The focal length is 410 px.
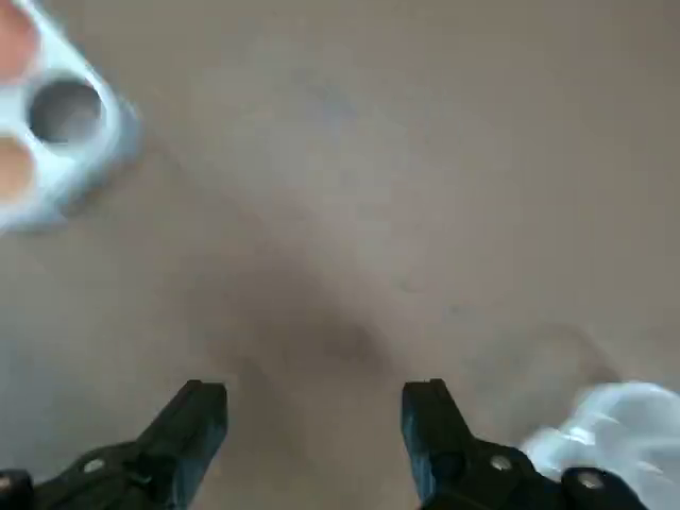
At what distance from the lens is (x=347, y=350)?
0.851ft

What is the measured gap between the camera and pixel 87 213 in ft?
0.800

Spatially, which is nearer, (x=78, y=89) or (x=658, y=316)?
(x=78, y=89)

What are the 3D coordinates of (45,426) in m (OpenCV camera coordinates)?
(-0.186, 0.104, 0.254)

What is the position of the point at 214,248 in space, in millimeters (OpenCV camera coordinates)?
(-78, -7, 250)

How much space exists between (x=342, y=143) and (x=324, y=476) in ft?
0.696

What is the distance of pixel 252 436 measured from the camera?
261 mm

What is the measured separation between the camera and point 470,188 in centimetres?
25.4

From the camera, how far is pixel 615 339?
268 millimetres

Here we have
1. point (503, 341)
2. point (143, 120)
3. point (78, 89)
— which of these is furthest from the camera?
point (503, 341)

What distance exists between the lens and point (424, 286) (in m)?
0.258

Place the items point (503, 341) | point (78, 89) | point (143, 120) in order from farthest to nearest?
point (503, 341), point (143, 120), point (78, 89)

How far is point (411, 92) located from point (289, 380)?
19.3 centimetres

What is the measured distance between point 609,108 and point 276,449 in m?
0.301

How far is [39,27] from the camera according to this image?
8.00 inches

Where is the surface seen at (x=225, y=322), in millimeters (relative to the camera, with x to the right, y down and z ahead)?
(-73, 39, 254)

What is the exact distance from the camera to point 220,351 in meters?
0.255

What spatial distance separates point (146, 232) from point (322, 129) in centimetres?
12.3

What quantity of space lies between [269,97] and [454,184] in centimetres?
12.4

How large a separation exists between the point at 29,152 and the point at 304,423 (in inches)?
8.52

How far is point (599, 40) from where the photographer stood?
250 millimetres

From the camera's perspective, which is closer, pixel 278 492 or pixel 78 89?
pixel 78 89
